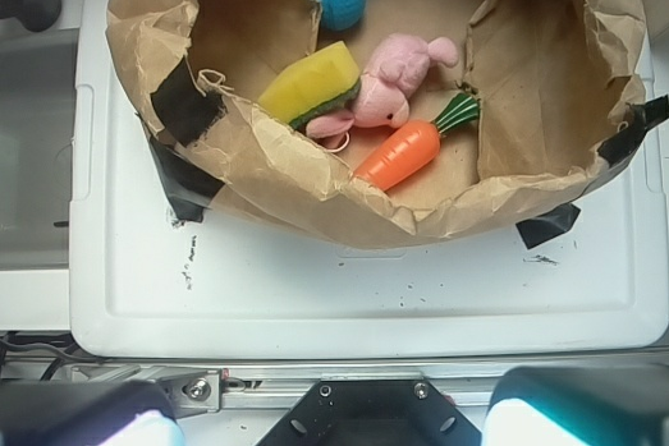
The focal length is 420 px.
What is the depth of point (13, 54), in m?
0.31
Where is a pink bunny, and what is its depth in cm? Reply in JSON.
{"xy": [392, 77], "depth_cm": 24.8}
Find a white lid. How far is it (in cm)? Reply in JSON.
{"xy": [363, 292], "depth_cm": 27.5}
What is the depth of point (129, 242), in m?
0.28
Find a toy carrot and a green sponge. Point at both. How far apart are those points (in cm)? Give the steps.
Toy carrot: pixel (404, 151), depth ≈ 26.3 cm
Green sponge: pixel (310, 84), depth ≈ 24.0 cm
Offset in the image plane ≈ 6.7 cm
Depth offset = 26.3 − 24.0 = 2.3 cm
Distance = √(offset in the image plane² + depth offset²) = √(6.7² + 2.3²) = 7.1 cm
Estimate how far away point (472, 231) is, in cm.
16.7
